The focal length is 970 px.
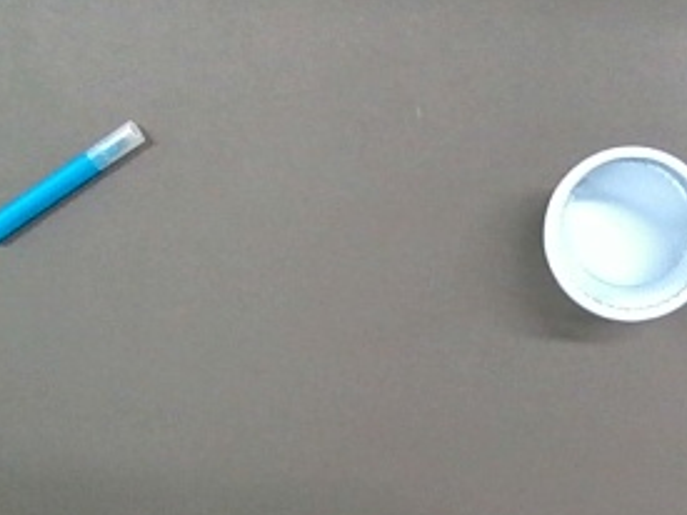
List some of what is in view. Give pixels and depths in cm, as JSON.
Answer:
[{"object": "blue cup", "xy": [630, 236], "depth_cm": 56.4}]

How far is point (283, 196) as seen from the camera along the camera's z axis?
0.64m

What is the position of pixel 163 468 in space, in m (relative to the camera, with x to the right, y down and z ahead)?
(-0.120, 0.144, 0.674)

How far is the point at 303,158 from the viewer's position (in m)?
0.64

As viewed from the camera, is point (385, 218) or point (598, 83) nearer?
point (598, 83)

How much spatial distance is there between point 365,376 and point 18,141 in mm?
277

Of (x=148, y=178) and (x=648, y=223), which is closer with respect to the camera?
(x=648, y=223)

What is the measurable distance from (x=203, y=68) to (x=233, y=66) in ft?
0.07

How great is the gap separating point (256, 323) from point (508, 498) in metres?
0.20

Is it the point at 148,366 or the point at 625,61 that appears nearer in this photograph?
the point at 625,61

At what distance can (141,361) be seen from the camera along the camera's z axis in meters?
0.67

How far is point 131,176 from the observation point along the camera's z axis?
2.191 ft

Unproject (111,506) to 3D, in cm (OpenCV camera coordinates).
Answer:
(-15.7, 17.2, 68.6)

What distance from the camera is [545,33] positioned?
592 mm

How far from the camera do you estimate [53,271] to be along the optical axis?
0.69 meters

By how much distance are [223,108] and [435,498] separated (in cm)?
28.6

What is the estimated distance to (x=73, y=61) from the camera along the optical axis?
67.4 centimetres

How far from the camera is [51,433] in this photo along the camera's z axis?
0.69 meters
